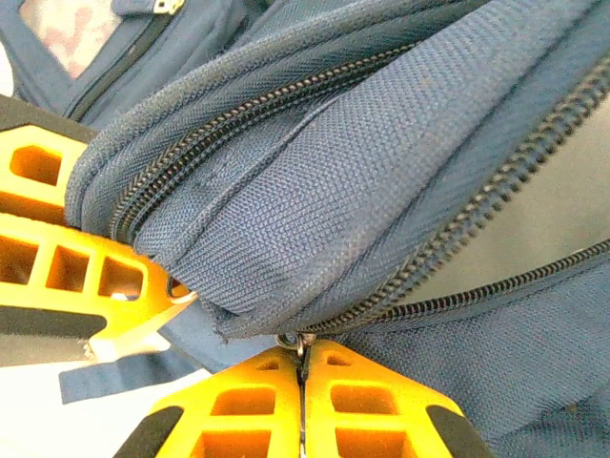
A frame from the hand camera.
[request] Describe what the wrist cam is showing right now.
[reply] A close-up of a blue woven fabric item, likely a bag, with dark zippers lying open, and orange-yellow gripper parts at the left and bottom.
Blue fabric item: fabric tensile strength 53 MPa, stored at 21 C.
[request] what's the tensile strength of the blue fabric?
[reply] 53 MPa
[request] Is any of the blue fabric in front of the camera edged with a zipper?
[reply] Yes, dark zipper teeth run along the edges of the blue fabric.
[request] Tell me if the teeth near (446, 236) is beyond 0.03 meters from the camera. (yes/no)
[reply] Yes
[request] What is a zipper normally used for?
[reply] It's for opening and closing a gap between two edges of fabric, like on a bag or jacket.
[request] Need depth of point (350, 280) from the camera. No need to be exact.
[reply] 0.07 meters
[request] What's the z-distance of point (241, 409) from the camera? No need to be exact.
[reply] 0.07 meters
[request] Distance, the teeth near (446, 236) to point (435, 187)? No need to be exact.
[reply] 0.01 meters
